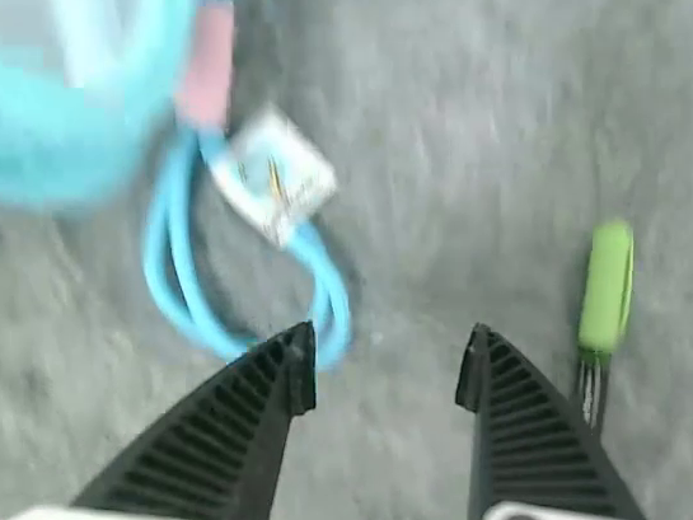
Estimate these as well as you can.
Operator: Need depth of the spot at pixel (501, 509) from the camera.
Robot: 76 mm
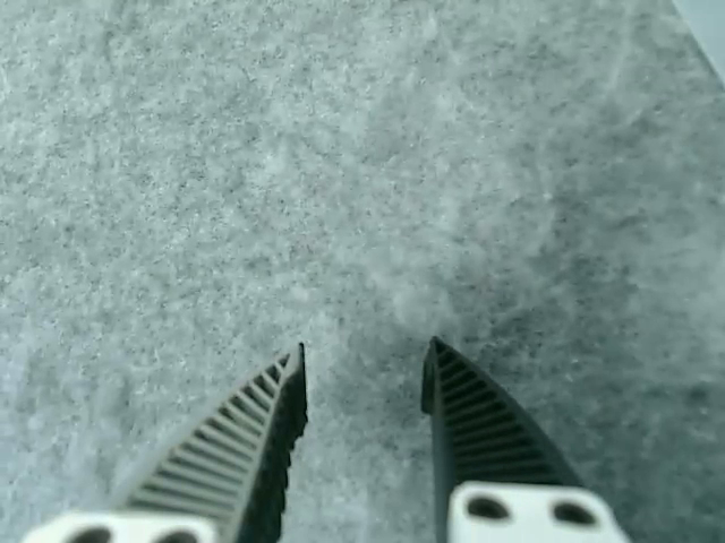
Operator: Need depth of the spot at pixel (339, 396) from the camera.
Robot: 166 mm
